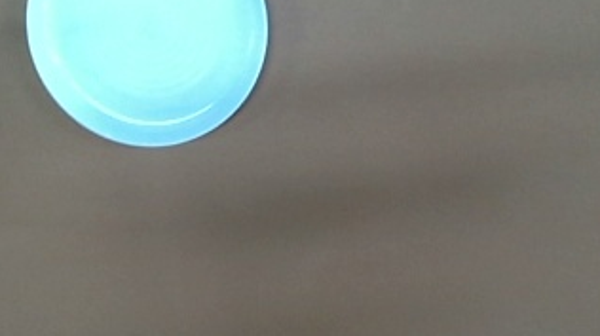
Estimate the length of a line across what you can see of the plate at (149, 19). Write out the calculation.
Actual span ≈ 18.7 cm
Opposite edges: (27, 23), (266, 23)
Span in pixels = 266 − 27 = 239 px
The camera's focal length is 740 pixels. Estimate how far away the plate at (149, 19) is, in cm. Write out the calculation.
Depth = focal length × actual span ÷ span in pixels = 740 × 18.7 ÷ 239 = 57.9 cm
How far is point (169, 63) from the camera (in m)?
0.586
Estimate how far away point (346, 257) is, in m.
0.626
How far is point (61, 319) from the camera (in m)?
0.654
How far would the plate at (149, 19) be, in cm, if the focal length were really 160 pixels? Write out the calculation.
Depth = focal length × actual span ÷ span in pixels = 160 × 18.7 ÷ 239 = 12.5 cm
